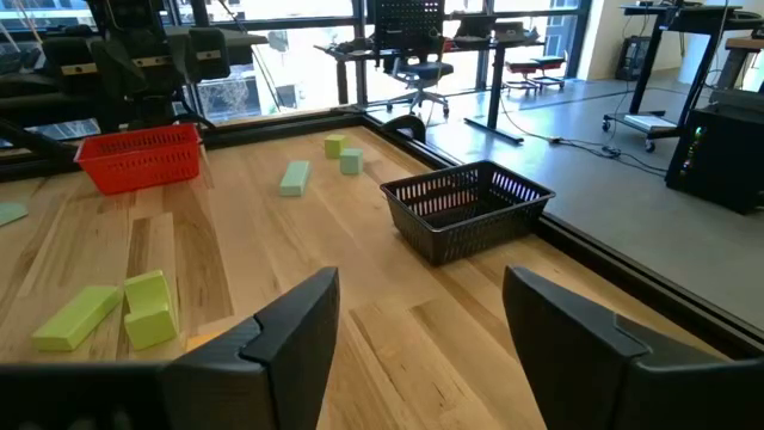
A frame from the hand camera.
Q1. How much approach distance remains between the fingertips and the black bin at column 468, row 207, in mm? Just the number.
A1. 370

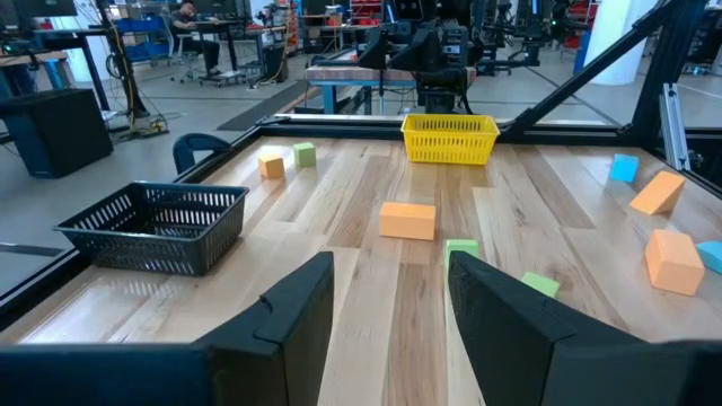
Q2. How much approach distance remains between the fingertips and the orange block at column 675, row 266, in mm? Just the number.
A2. 185

